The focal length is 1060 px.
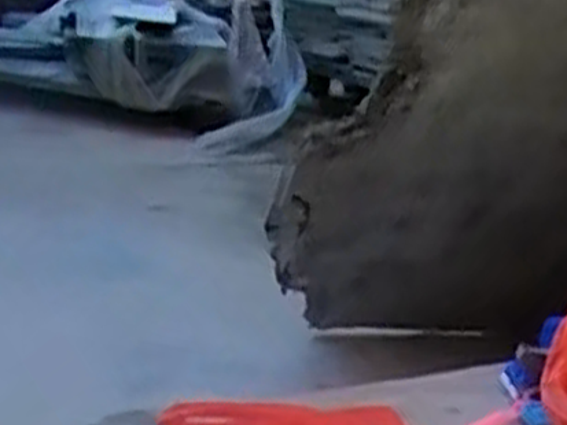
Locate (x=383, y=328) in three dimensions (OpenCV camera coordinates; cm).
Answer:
(19.4, 22.4, 204.2)

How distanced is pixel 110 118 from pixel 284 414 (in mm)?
1752

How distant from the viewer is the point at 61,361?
2.034m

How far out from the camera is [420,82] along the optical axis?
4.816 feet

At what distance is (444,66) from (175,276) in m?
0.925

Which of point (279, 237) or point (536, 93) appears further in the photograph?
point (279, 237)

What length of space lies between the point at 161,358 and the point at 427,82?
2.971ft

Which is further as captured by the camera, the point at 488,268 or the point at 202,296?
the point at 202,296

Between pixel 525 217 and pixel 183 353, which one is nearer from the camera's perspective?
pixel 525 217

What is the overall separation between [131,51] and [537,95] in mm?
1530

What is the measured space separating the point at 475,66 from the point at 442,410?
27.23 inches

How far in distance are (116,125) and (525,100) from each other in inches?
43.99

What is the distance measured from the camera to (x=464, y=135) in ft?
5.306

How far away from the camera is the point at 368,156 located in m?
1.588

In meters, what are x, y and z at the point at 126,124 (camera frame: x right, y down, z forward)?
(-0.363, -0.205, 2.485)

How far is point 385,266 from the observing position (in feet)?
6.155

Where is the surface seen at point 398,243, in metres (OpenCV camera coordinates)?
(0.198, 0.053, 1.822)

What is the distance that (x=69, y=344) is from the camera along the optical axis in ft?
6.749

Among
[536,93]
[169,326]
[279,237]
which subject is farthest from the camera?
[169,326]

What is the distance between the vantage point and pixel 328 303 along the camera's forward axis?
1.933 metres

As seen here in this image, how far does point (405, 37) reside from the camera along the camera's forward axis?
139.9cm

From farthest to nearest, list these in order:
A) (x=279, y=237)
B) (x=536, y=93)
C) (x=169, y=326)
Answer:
(x=169, y=326) > (x=279, y=237) > (x=536, y=93)

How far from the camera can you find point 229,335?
2213 mm
